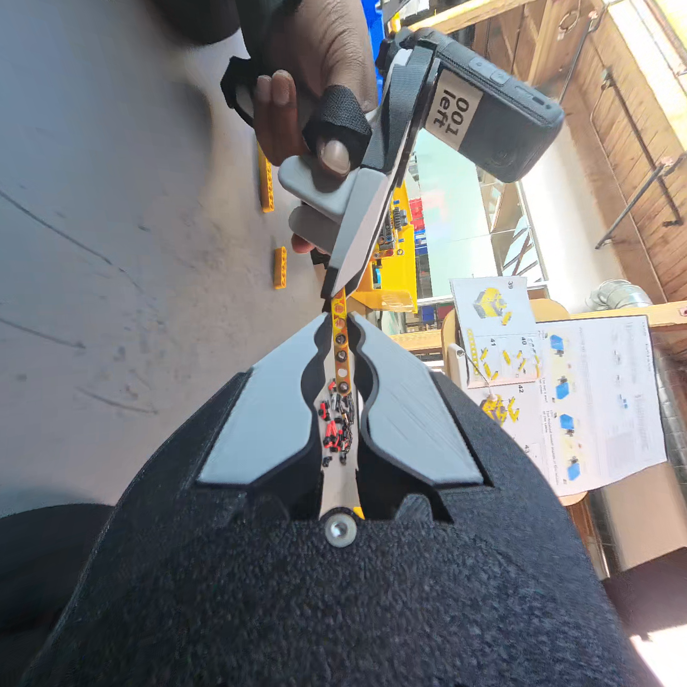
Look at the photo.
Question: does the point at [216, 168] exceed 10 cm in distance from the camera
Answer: yep

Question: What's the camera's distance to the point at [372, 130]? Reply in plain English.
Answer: It's about 15.1 cm away.

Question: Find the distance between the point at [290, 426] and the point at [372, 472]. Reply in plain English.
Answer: Straight line: 2.4 cm.

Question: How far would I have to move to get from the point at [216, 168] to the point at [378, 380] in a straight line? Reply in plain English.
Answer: They're about 19.0 cm apart.

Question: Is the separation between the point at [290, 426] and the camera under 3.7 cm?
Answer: nope

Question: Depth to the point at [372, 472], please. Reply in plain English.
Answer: Around 7.4 cm.

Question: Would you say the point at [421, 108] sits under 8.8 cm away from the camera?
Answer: nope

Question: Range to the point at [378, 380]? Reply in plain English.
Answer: About 9.2 cm from the camera.

